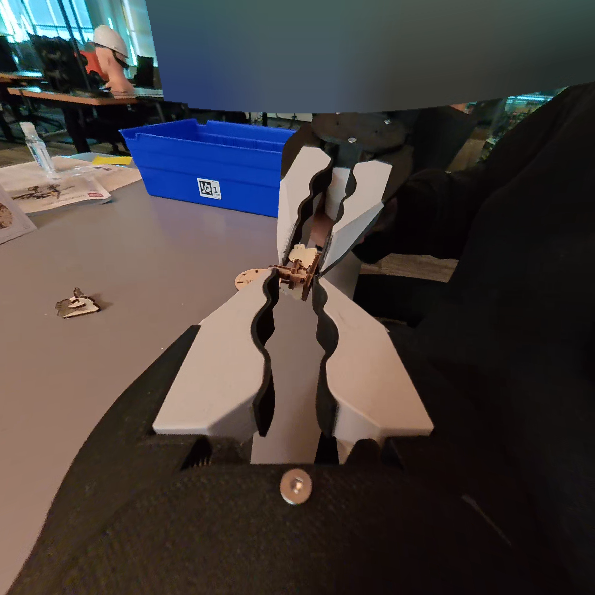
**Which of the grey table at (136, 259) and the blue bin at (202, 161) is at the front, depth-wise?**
The grey table is nearer the lens.

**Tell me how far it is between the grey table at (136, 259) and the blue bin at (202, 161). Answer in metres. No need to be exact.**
Somewhere around 0.20 m.

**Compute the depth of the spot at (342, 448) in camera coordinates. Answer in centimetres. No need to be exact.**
I'd estimate 17 cm.

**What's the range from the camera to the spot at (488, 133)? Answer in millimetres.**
Estimated at 3762 mm.

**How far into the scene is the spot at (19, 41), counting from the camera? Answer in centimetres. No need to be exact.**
The spot at (19, 41) sits about 415 cm away.

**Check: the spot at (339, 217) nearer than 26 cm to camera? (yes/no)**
Yes.

